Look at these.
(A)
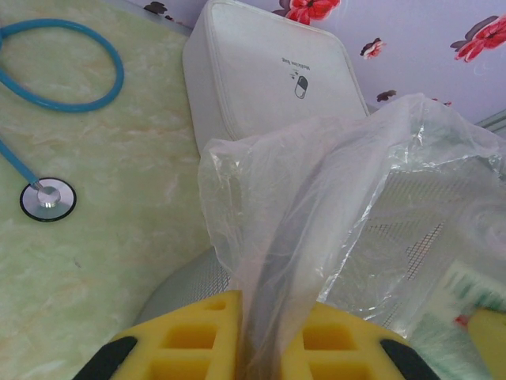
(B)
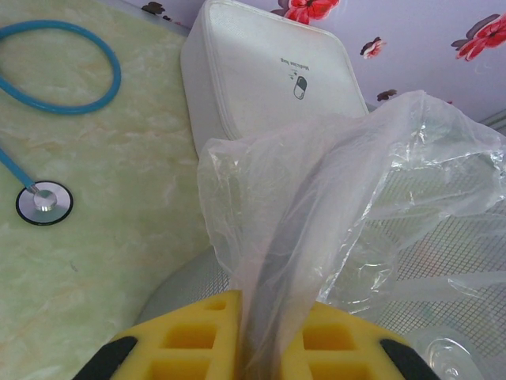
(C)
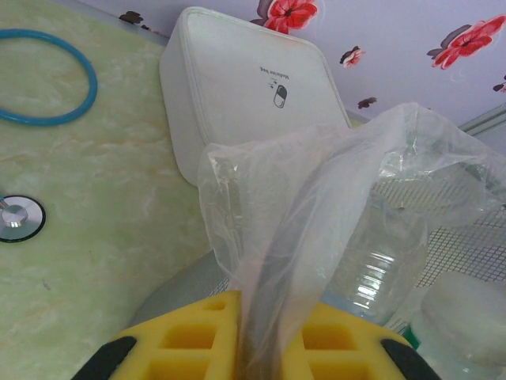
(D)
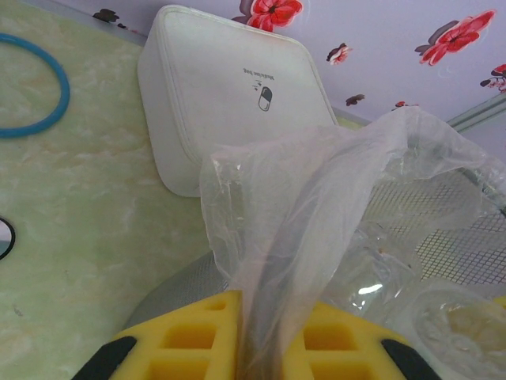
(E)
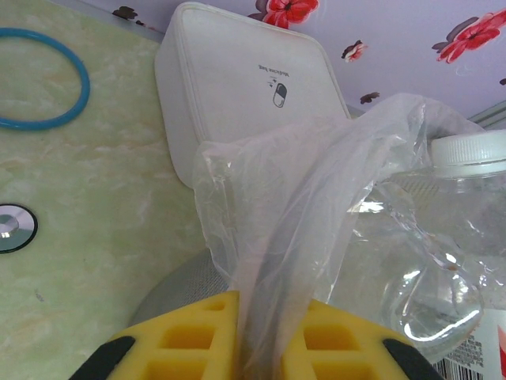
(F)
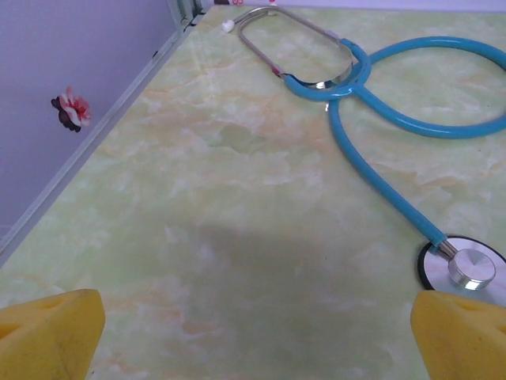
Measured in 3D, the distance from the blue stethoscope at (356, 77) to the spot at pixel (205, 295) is 0.20m.
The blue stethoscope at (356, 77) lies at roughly 0.25m from the camera.
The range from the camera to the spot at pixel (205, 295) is 0.18m.
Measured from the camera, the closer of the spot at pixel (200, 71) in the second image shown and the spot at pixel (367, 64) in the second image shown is the spot at pixel (200, 71) in the second image shown.
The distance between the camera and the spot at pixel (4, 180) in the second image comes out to 0.29m.
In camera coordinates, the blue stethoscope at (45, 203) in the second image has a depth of 0.29m.
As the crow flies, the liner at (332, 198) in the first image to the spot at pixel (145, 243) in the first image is 0.29m.
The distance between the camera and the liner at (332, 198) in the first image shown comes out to 0.09m.
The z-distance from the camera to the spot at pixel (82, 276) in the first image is 0.30m.
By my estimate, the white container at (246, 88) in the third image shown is 0.39m from the camera.
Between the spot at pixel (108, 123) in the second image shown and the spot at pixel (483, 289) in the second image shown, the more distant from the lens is the spot at pixel (108, 123) in the second image shown.
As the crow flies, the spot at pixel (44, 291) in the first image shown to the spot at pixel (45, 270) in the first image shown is 0.02m.
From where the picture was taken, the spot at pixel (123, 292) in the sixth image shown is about 0.18m away.
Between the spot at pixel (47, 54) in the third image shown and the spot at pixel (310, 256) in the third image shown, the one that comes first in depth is the spot at pixel (310, 256) in the third image shown.
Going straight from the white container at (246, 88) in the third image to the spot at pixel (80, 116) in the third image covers 0.20m.
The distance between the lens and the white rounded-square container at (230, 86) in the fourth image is 0.37m.
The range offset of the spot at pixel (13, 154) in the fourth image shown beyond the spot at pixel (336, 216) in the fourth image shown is 0.21m.
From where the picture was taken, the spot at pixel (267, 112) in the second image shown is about 0.37m away.
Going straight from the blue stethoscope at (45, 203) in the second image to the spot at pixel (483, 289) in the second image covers 0.37m.
